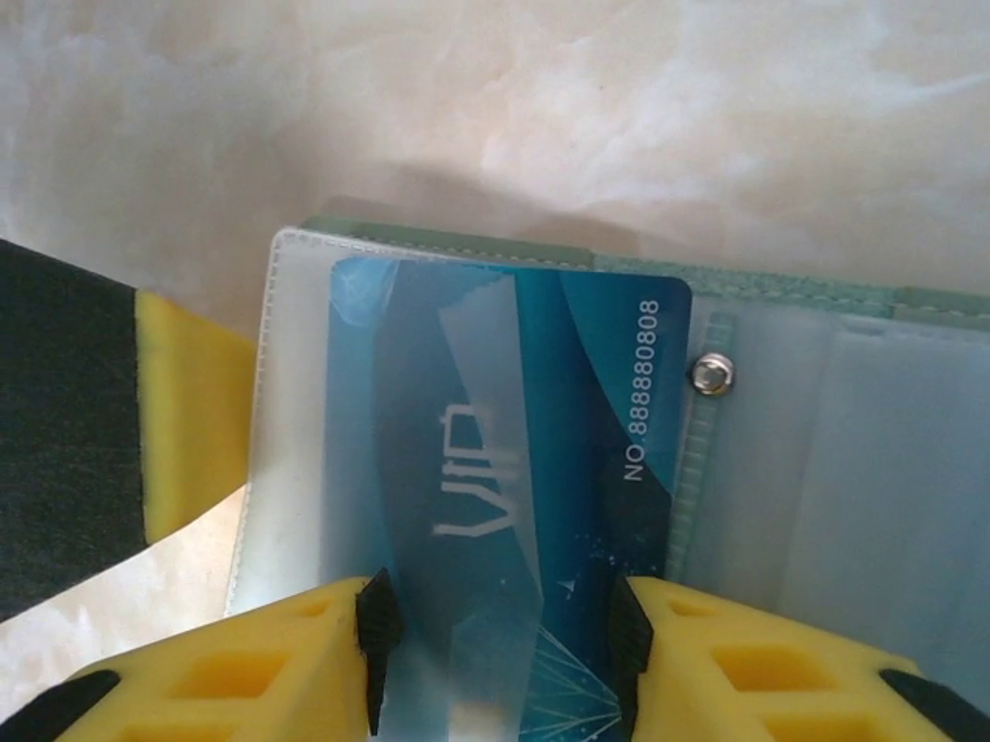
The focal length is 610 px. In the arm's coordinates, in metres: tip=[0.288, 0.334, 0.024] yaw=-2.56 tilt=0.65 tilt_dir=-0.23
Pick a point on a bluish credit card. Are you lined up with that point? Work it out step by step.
Bluish credit card: pixel (503, 401)
Where the gripper would land if lowered vertically: (502, 605)
Error right in the picture: about 0.001 m
Error up in the picture: about 0.031 m
Picture right, in the arm's axes = (cos(yaw), sin(yaw)) = (cos(-2.56), sin(-2.56)) = (-0.836, -0.549)
Picture up, in the arm's axes = (-sin(yaw), cos(yaw)) = (0.549, -0.836)
Move = error right * picture right + error up * picture up = 0.001 * (-0.836, -0.549) + 0.031 * (0.549, -0.836) = (0.016, -0.026) m
Target = tip + move = (0.288, 0.334) + (0.016, -0.026) = (0.304, 0.308) m
Length of the move = sqrt(0.016^2 + (-0.026)^2) = 0.031 m
Lined up (within 0.02 m)? 0.031 >= 0.02, so no
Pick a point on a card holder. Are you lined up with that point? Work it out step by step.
Card holder: pixel (840, 498)
Where the gripper would land if lowered vertically: (502, 605)
Error right in the picture: about 0.046 m
Error up in the picture: about 0.017 m
Picture right, in the arm's axes = (cos(yaw), sin(yaw)) = (cos(-2.56), sin(-2.56)) = (-0.836, -0.549)
Picture up, in the arm's axes = (-sin(yaw), cos(yaw)) = (0.549, -0.836)
Move = error right * picture right + error up * picture up = 0.046 * (-0.836, -0.549) + 0.017 * (0.549, -0.836) = (-0.029, -0.039) m
Target = tip + move = (0.288, 0.334) + (-0.029, -0.039) = (0.259, 0.295) m
Length of the move = sqrt((-0.029)^2 + (-0.039)^2) = 0.049 m
Lined up (within 0.02 m)? 0.049 >= 0.02, so no
